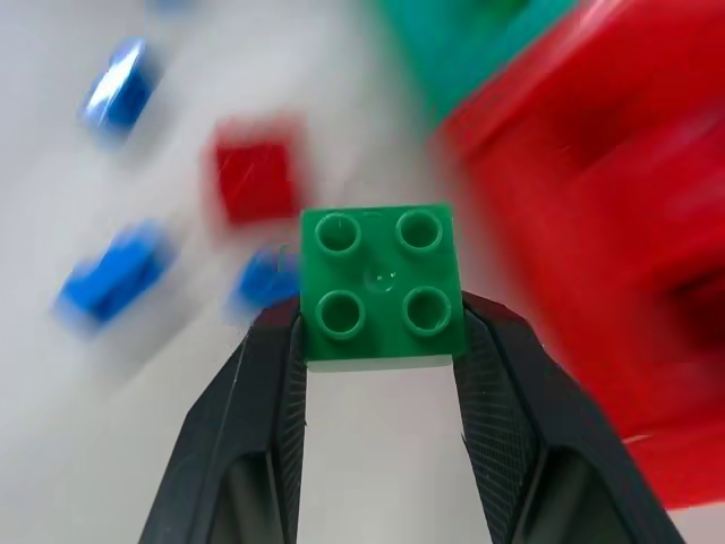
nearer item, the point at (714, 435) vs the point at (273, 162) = the point at (714, 435)
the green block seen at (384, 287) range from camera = 8.7cm
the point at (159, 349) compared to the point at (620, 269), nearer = the point at (620, 269)
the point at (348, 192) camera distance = 17.2cm
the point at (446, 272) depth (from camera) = 8.8cm
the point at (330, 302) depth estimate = 8.5cm
